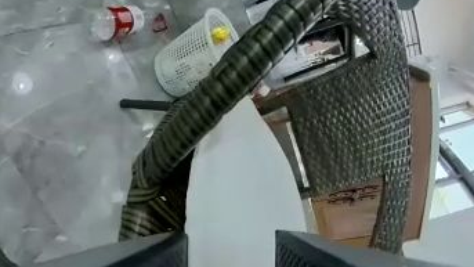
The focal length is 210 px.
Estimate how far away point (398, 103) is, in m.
0.366
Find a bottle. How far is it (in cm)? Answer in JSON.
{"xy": [119, 24], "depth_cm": 48.3}
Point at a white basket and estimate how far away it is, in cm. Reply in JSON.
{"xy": [192, 53], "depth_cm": 58.5}
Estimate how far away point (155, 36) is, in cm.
70.8
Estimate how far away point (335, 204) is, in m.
0.604
